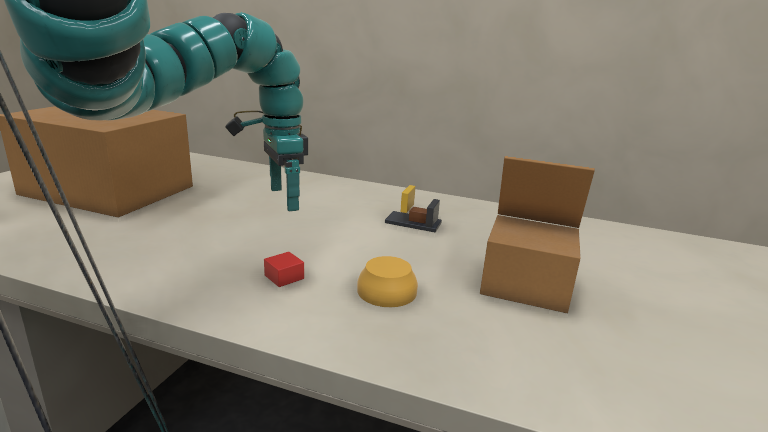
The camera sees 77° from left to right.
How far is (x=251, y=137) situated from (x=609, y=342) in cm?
252.5

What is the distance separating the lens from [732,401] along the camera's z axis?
2.398ft

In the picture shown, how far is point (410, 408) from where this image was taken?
28.23 inches

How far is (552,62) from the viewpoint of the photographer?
2266mm

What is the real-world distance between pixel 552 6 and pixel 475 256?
157.4cm

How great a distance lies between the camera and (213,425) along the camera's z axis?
5.140ft

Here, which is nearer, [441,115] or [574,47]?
[574,47]

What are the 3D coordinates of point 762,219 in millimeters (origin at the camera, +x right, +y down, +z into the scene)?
(1713, 16, 2197)

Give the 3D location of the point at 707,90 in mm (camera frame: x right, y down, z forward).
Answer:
(1400, -543, 2100)

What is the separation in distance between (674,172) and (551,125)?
59.4 centimetres

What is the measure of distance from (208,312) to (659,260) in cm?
103.0

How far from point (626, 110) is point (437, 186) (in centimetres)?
98.3

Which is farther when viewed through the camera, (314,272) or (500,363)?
(314,272)

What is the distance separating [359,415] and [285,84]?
1.211 m

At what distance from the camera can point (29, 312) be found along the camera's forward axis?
1.135 meters

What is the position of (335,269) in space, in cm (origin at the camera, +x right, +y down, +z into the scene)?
(-10.4, 11.5, 104.4)

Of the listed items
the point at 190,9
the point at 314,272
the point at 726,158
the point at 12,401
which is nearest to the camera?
the point at 314,272

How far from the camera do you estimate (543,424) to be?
66.8cm

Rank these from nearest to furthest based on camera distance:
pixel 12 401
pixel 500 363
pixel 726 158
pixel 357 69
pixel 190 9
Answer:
pixel 500 363, pixel 12 401, pixel 726 158, pixel 357 69, pixel 190 9

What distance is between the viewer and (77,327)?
1.268 meters

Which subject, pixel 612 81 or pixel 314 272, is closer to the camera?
pixel 314 272

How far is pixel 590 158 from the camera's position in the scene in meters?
2.353

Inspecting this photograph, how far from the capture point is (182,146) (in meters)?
1.404
